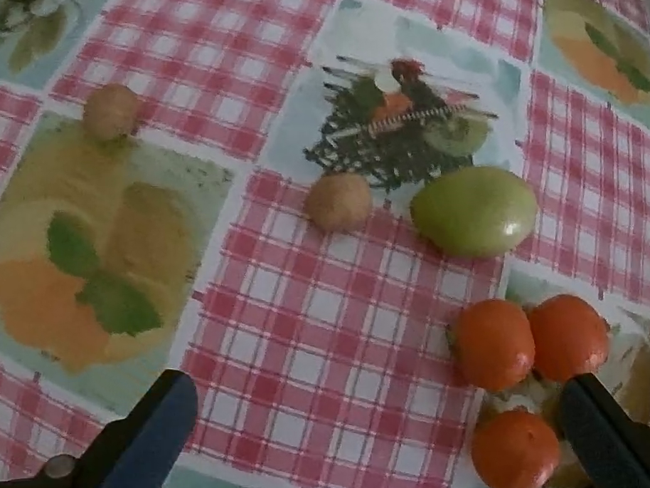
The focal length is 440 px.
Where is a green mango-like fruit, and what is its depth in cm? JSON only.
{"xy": [479, 211], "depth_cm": 16.4}
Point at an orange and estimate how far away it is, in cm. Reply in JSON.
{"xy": [515, 452], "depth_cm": 14.9}
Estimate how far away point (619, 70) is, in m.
0.256
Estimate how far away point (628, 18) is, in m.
0.285
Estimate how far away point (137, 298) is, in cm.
15.6
